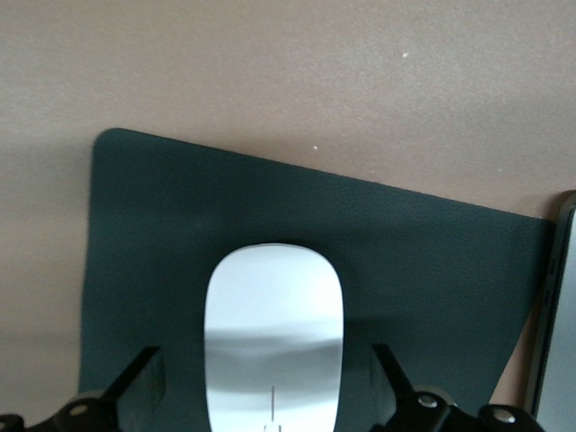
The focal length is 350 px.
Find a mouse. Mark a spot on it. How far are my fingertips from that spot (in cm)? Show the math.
Where the fingertips would meet: pixel (268, 351), depth ≈ 16.4 cm
Mouse: pixel (274, 337), depth ≈ 14.5 cm
Forward = object depth - fingertip depth = 14.5 - 16.4 = -1.9 cm
Right of the fingertips ≈ 0.3 cm
Down from the fingertips ≈ -1.3 cm
Straight-line distance = sqrt(forward^2 + right^2 + down^2) = sqrt((-1.9)^2 + 0.3^2 + (-1.3)^2) = 2.3 cm
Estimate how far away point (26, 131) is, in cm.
14.1
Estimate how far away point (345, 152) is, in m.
0.146
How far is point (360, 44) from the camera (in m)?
0.135
